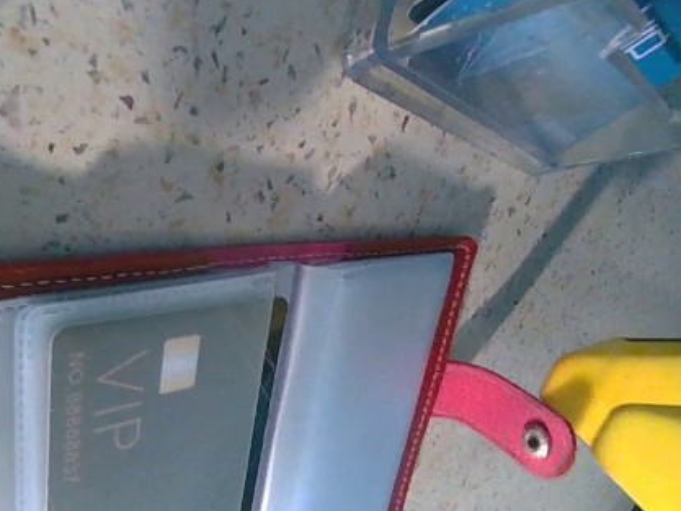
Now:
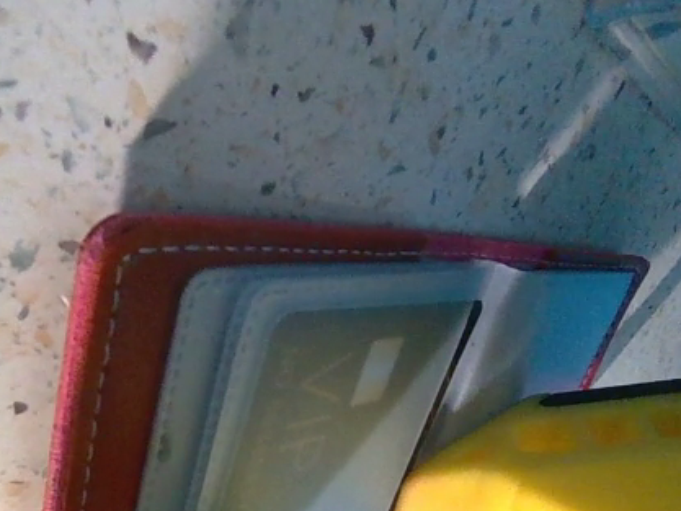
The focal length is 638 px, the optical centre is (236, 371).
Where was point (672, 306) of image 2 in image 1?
[544, 301]
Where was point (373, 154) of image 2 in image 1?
[156, 187]
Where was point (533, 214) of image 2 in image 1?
[342, 226]
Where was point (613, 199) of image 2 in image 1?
[432, 210]
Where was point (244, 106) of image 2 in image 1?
[26, 161]
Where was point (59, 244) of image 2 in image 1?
out of view
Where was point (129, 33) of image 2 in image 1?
out of view
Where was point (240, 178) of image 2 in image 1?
[35, 212]
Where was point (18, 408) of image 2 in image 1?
out of view
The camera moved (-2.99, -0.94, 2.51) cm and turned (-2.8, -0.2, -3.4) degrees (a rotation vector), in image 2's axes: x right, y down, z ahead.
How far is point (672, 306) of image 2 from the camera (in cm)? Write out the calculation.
Same point in image 1: (544, 301)
Lens distortion: small
With the camera's turn undone = (544, 301) rotated by (2.8, 0.2, 3.4) degrees = (553, 288)
Shift in x = 553 - 672 = -119 px
Pixels from centre = 553 - 236 = 317 px
Depth = (focal length * move right - pixels from centre * move ahead) / shift = (638 * (-2.99) - 317 * 2.51) / (-119) = (-1907.62 - 795.67) / (-119) = -2703.29 / (-119) = 22.7 cm
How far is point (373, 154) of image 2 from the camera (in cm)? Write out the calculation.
Same point in image 1: (156, 187)
Lens distortion: small
With the camera's turn undone = (156, 187) rotated by (2.8, 0.2, 3.4) degrees = (169, 148)
Shift in x = 169 - 373 = -204 px
Pixels from centre = 169 - 236 = -67 px
Depth = (focal length * move right - pixels from centre * move ahead) / shift = (638 * (-2.99) - (-67) * 2.51) / (-204) = (-1907.62 - (-168.17)) / (-204) = -1739.45 / (-204) = 8.5 cm
